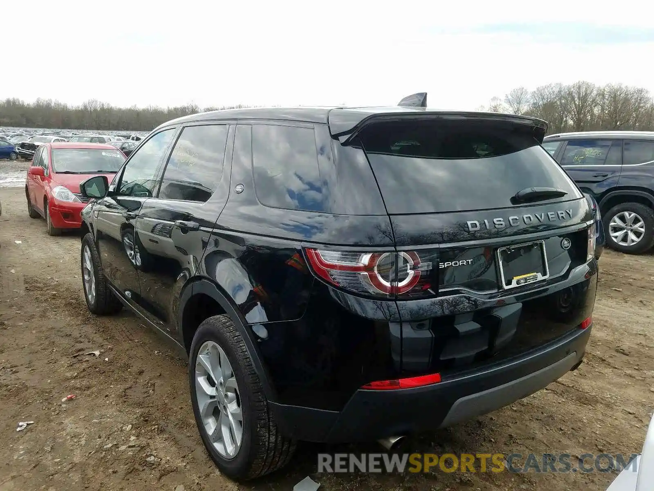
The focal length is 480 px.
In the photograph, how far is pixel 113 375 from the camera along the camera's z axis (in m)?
3.60

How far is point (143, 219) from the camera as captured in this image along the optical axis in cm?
322

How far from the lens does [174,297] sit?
286cm

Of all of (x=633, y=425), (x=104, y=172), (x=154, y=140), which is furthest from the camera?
(x=104, y=172)

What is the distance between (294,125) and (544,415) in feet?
7.76

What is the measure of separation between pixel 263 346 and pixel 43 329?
3347 millimetres

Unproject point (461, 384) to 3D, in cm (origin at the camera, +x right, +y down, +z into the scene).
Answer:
(54, 56, 193)

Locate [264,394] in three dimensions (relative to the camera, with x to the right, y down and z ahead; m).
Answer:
(-0.28, 0.66, 2.13)

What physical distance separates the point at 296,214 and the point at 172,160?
1.48m

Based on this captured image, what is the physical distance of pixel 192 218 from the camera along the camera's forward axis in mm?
2641

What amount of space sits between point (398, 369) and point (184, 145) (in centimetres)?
204

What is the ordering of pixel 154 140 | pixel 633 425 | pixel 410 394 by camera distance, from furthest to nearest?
pixel 154 140 > pixel 633 425 > pixel 410 394

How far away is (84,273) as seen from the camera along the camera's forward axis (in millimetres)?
4867

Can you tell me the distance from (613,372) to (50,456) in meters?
3.83

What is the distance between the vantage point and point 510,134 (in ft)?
8.01

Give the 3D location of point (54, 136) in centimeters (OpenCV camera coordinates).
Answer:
(-2063, -822, 3625)

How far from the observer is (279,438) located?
7.18 ft

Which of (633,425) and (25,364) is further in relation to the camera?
(25,364)

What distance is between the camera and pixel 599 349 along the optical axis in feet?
13.3

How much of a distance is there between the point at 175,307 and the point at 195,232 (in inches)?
21.7

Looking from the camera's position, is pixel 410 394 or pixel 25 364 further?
pixel 25 364

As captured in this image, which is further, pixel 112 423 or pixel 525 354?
pixel 112 423

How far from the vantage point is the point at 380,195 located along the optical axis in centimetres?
192
